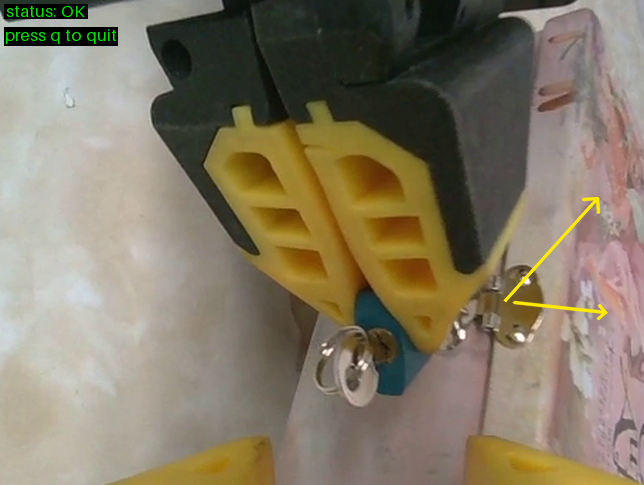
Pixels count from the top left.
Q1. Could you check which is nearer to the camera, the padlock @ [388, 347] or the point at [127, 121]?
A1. the padlock @ [388, 347]

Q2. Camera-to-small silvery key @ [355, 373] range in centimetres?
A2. 11.7 cm

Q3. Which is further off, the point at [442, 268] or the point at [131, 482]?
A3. the point at [442, 268]

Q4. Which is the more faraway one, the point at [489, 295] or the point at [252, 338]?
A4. the point at [252, 338]

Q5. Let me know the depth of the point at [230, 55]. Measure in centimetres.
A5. 8.3 cm

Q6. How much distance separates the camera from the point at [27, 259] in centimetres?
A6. 18.7 cm

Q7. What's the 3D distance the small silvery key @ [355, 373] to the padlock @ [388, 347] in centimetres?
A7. 0.9 cm

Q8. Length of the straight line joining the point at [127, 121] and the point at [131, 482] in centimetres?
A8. 16.8 cm

